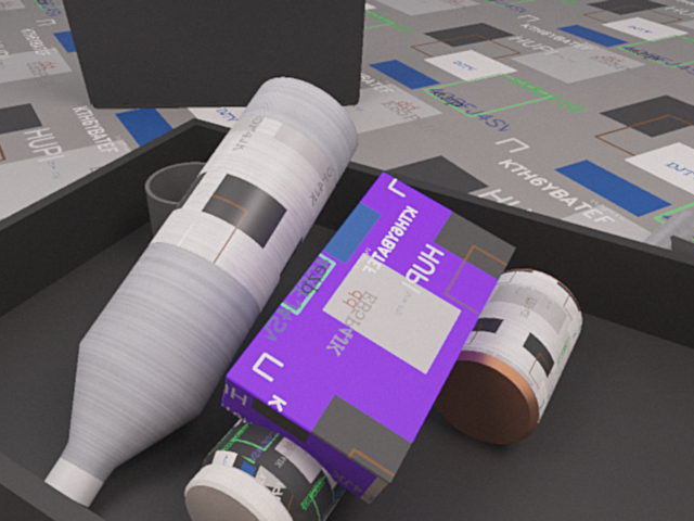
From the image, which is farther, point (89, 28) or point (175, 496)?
point (89, 28)

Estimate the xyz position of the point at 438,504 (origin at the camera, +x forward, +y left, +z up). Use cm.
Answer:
(42.0, -5.6, -14.8)

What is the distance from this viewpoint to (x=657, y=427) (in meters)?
0.476

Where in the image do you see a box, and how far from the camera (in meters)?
(370, 335), 0.382 meters

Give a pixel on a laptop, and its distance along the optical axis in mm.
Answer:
(214, 50), 854 mm

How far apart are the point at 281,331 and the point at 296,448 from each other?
0.063 metres

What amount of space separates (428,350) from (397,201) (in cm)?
10.5

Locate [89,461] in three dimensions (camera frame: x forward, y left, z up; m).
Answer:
(0.395, 0.150, -0.118)

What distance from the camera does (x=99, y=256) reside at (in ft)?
2.040

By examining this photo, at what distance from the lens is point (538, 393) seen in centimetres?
42.2

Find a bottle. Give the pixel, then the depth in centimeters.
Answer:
(203, 281), 42.1 centimeters

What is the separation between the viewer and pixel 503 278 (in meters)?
0.497

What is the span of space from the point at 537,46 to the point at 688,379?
780 millimetres

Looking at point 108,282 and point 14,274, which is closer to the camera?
point 14,274

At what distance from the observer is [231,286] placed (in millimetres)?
430

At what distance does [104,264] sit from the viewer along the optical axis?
61.2 centimetres

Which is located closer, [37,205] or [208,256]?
[208,256]

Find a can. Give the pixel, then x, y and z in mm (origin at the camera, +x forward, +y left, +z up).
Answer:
(512, 358), at (422, -101, -60)

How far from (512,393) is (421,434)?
75 millimetres

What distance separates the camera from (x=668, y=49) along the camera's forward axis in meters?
1.151

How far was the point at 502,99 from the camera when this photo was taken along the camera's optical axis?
0.960m
